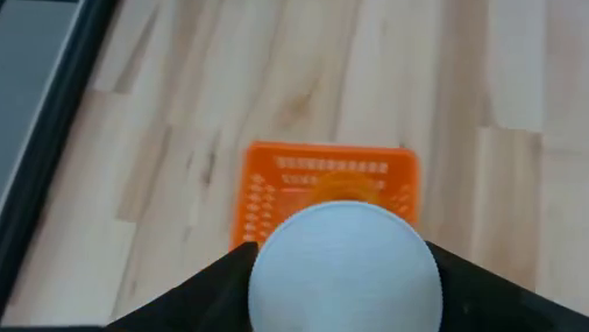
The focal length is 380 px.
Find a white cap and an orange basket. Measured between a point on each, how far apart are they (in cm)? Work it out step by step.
White cap: pixel (345, 289), depth ≈ 8.4 cm
Orange basket: pixel (298, 176), depth ≈ 27.4 cm
Gap in the image plane ≈ 3.6 cm
Depth gap = 27.4 - 8.4 = 19.0 cm
Distance = √(gap in the image plane² + depth gap²) = √(3.6² + 19.0²) = 19.3 cm
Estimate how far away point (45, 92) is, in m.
0.351
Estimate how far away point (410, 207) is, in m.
0.230
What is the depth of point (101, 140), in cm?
33.9
